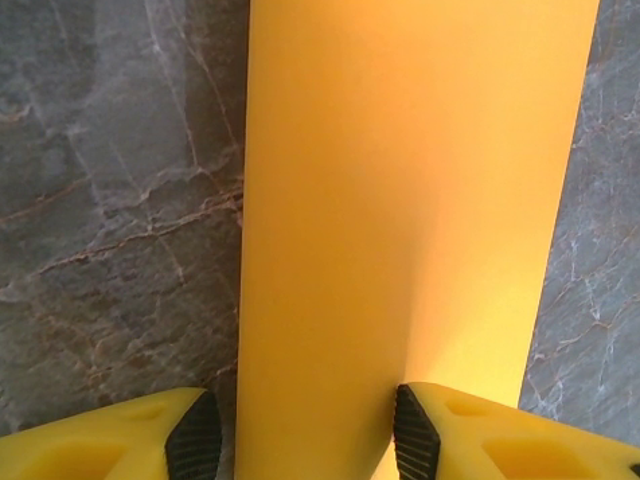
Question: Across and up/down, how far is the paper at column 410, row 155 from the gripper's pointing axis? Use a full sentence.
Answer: To line the gripper up with the paper at column 410, row 155 in its own frame, it should move 1.7 centimeters right and 4.4 centimeters up.

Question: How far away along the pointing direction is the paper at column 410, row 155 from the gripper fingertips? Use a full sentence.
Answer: The fingertips would draw even with the paper at column 410, row 155 after a forward move of 0.9 centimeters.

